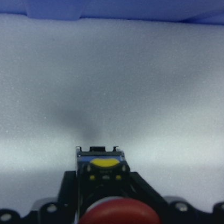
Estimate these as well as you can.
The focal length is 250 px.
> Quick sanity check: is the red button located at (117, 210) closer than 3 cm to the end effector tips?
Nope
